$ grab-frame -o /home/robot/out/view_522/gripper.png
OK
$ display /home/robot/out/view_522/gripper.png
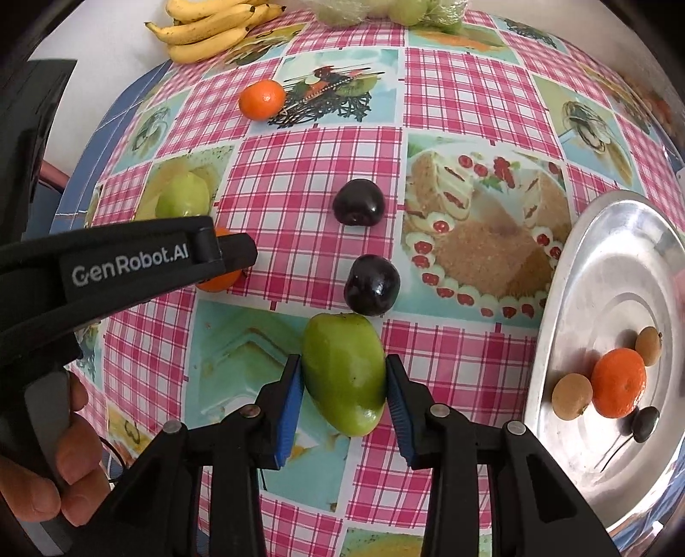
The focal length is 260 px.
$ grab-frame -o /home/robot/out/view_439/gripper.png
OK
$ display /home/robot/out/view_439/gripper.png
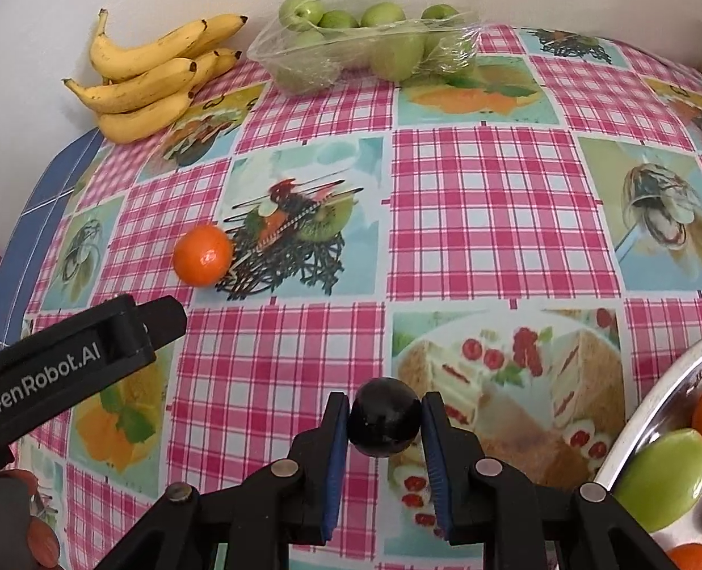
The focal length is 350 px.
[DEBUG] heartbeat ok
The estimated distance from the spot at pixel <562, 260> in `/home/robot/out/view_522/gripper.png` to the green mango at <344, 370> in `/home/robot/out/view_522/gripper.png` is 11 cm.
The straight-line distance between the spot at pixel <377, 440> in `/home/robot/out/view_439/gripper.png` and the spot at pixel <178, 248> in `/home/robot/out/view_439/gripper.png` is 15 cm.
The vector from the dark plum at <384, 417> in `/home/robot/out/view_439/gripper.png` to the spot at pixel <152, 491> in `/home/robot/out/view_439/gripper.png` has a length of 16 cm.
